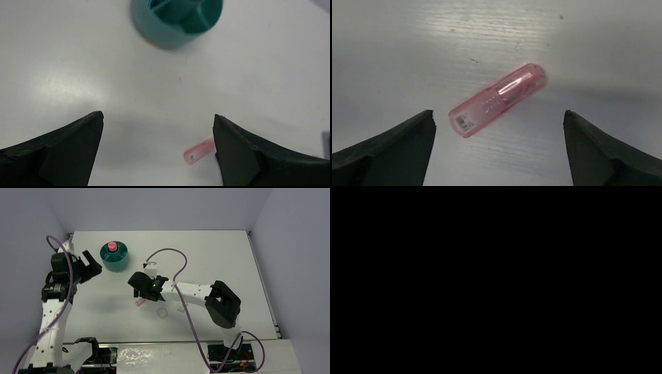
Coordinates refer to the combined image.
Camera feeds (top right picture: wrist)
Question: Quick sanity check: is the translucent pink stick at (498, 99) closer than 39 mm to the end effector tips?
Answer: No.

